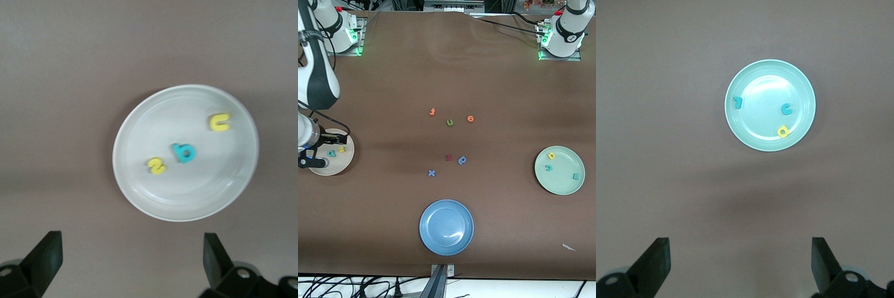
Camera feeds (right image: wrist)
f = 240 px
Which direction, left or right, aligns the end effector with the green plate at [759, 127]?
1) left 2) right
2)
In the wrist cam view, is the green plate at [759, 127] up or down from where the gripper points, and by how much?
1) 83 mm down 2) 83 mm up
2)
How much farther forward along the approach axis is the green plate at [759, 127] than the fingertips?
1) 195 mm 2) 393 mm
2)
